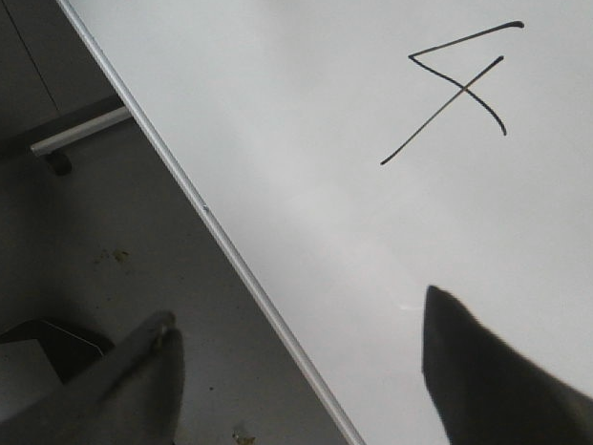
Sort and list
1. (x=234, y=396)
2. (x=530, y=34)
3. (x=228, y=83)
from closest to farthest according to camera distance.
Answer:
(x=530, y=34)
(x=228, y=83)
(x=234, y=396)

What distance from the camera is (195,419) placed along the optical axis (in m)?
1.071

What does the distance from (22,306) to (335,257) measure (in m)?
0.967

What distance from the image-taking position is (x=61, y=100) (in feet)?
3.854

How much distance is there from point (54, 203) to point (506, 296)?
1.170 m

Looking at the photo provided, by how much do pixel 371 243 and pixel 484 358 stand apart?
1.025 ft

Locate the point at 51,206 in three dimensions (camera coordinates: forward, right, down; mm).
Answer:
(1210, -626, -40)

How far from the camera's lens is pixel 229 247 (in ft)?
1.649

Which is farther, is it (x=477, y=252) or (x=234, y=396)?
(x=234, y=396)

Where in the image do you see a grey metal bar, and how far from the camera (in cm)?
(75, 134), 124.5 cm

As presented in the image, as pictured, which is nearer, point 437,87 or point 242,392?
point 437,87

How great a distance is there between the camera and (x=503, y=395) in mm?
77

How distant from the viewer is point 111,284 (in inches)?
45.64

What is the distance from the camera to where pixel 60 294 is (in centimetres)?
113.0

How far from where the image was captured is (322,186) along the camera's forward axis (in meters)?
0.415

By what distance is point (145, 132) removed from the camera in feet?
1.795

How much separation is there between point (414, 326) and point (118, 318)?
3.011ft

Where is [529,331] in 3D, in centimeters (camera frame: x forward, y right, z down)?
(33.2, 16.2, 7.6)
